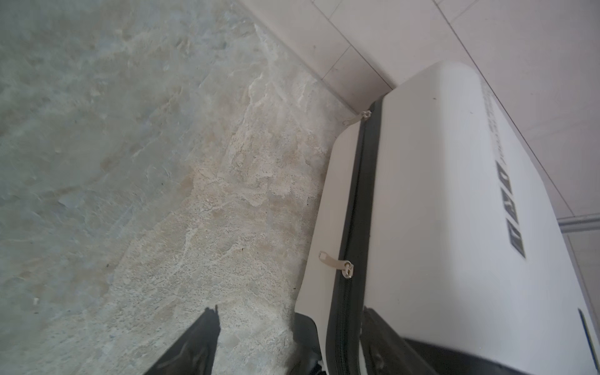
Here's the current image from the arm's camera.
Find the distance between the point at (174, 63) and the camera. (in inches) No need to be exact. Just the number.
11
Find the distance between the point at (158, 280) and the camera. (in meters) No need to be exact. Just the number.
0.21
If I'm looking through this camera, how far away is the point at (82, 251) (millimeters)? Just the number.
186
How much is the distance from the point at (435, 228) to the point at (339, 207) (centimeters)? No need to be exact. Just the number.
12
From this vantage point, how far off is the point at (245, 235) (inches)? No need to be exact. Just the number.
11
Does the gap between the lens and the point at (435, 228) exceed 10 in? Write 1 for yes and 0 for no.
0
